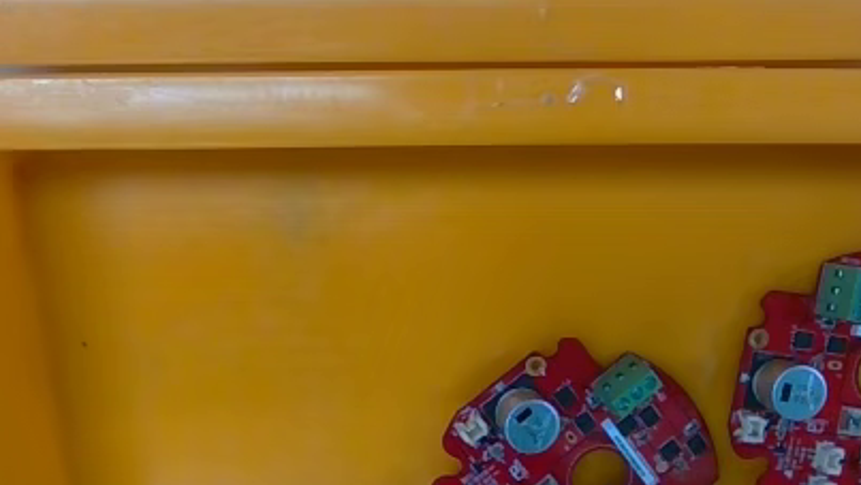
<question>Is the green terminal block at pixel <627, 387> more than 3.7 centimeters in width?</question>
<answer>nope</answer>
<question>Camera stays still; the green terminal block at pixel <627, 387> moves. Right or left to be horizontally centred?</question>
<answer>left</answer>
